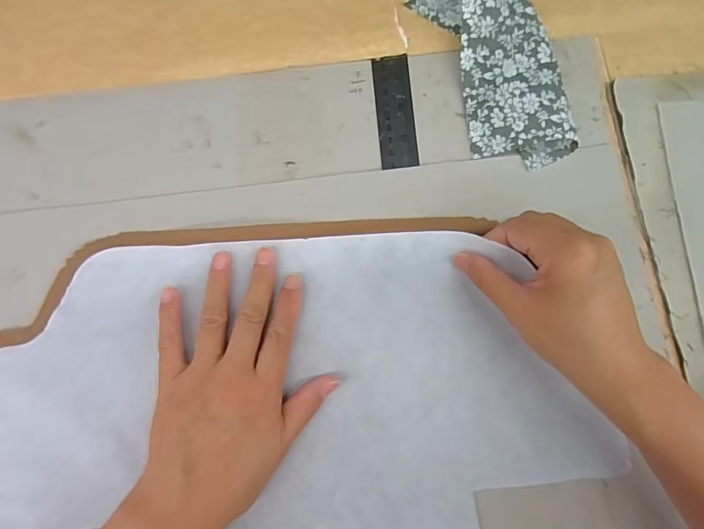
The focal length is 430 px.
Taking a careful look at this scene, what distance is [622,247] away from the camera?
329mm

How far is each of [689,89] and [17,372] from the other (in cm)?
53.8

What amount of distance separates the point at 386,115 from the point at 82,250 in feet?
0.775

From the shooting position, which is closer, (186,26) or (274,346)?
(274,346)

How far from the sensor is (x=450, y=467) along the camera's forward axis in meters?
0.292

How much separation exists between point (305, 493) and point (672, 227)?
1.079ft

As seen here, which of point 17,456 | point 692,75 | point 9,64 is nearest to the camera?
point 17,456

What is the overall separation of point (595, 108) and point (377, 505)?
1.110 feet

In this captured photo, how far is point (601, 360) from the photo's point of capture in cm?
23.3

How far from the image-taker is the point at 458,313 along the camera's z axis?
0.306 metres

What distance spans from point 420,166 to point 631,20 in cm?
21.8

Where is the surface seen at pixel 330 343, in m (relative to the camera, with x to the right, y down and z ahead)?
(-0.015, 0.055, 0.298)

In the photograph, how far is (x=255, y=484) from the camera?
25.1 cm

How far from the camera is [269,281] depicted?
0.293 metres

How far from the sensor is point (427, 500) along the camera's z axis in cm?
28.7

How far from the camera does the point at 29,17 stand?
317mm

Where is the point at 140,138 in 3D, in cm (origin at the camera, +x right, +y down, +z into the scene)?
(-15.3, -9.1, 31.4)

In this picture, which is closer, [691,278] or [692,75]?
[691,278]

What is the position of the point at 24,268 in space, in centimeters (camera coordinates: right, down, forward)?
(-22.1, 0.3, 29.2)

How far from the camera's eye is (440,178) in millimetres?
328

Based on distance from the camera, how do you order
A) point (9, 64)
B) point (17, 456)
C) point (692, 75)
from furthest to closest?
point (692, 75) > point (9, 64) > point (17, 456)

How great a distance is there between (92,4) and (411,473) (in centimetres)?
40.9
